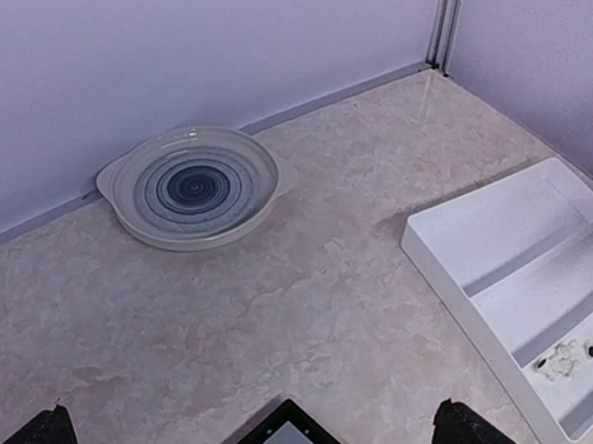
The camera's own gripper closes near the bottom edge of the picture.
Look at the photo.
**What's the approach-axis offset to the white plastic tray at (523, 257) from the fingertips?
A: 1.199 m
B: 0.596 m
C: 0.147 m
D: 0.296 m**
D

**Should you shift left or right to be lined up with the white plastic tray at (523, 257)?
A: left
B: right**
B

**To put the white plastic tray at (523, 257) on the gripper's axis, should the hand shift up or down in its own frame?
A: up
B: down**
B

